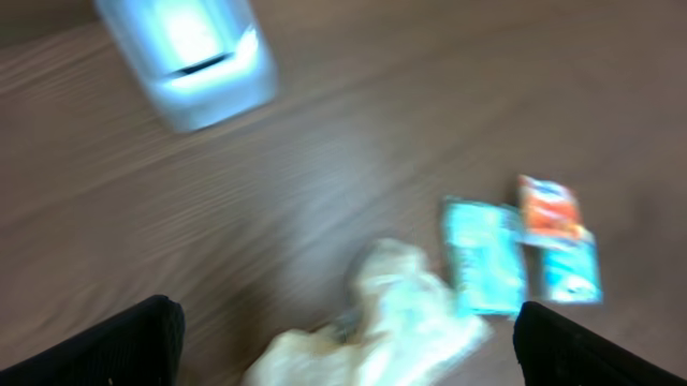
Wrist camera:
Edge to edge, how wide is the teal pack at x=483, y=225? 7.2 cm
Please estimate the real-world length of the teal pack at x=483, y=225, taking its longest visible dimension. 10.8 cm
